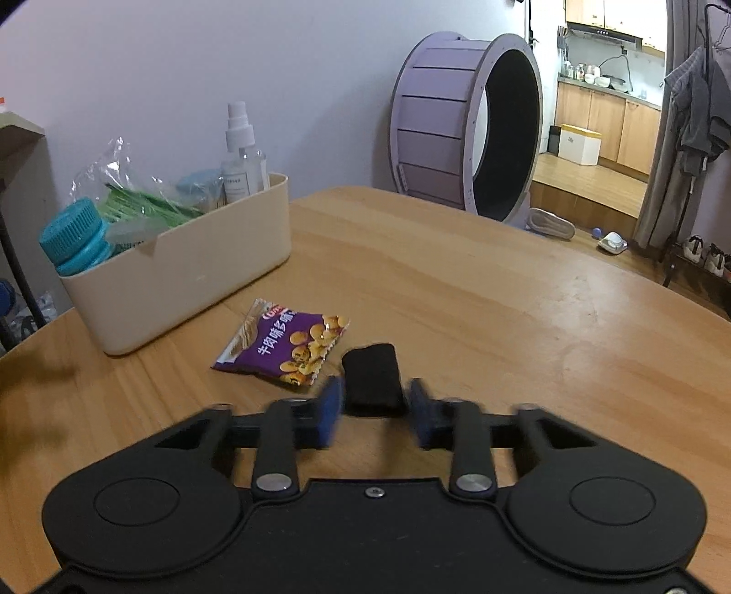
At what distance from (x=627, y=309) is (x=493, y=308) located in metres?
0.13

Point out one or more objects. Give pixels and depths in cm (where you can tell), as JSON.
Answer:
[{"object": "wooden desk", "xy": [479, 293], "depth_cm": 24.6}, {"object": "teal screw-cap jar", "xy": [75, 238]}, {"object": "white nozzle", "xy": [240, 138], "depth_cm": 22.3}, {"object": "purple foil snack packet", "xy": [283, 345], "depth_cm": 18.4}, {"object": "cream plastic storage bin", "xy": [182, 265], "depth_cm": 19.6}]

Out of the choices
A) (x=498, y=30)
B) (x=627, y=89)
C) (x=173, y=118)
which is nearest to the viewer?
(x=173, y=118)

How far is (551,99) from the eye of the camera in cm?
233.9

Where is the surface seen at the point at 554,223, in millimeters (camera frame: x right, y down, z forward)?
(898, -399, 1504)

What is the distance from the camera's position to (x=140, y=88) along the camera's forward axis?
0.51 m

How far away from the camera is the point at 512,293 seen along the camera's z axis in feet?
0.81

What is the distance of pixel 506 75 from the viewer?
1130 millimetres

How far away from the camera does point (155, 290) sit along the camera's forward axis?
18.6cm

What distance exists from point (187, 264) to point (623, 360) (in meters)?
0.30

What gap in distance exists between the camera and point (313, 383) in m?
0.18

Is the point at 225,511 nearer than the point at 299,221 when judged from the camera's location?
Yes

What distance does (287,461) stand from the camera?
6.6cm

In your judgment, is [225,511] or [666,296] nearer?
[225,511]

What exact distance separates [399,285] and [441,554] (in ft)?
0.73

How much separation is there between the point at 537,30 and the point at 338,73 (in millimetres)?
2043

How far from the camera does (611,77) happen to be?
7.049ft

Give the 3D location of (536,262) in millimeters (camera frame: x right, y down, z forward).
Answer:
(146, -38, 285)
